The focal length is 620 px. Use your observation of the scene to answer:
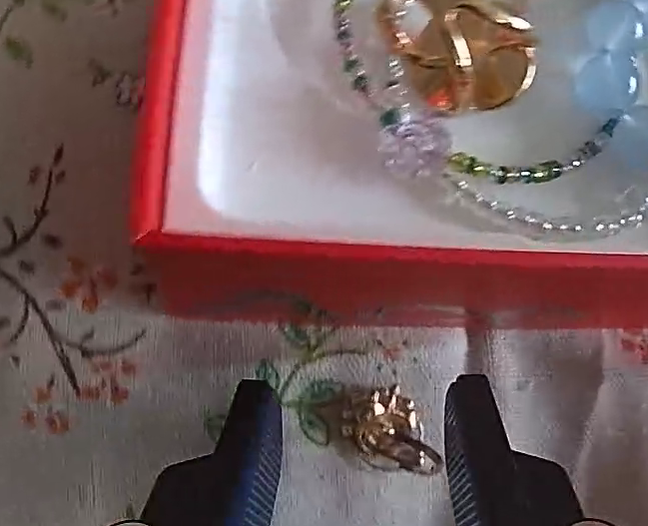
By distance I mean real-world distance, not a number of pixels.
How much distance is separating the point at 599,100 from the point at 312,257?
66 mm

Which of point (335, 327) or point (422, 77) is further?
point (335, 327)

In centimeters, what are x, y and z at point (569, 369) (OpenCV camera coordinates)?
(5.3, 2.4, 15.2)

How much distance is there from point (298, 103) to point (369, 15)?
0.023 m

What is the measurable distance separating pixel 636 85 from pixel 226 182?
77 millimetres

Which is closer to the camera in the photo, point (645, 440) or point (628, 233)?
point (628, 233)

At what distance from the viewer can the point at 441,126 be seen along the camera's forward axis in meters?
0.121

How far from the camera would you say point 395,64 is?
123 mm

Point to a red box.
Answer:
(569, 295)

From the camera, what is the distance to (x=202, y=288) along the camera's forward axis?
0.379 ft

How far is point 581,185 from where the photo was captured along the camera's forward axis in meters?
0.121

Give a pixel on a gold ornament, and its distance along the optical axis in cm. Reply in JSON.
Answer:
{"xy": [455, 52], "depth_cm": 11.8}

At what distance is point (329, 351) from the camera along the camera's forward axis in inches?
5.75

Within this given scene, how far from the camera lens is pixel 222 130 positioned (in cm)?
11.5

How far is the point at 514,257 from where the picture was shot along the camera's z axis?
96mm

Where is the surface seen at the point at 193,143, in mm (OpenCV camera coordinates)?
(-20, -18, 109)

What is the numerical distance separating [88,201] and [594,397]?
0.376 ft

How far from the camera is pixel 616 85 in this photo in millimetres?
124
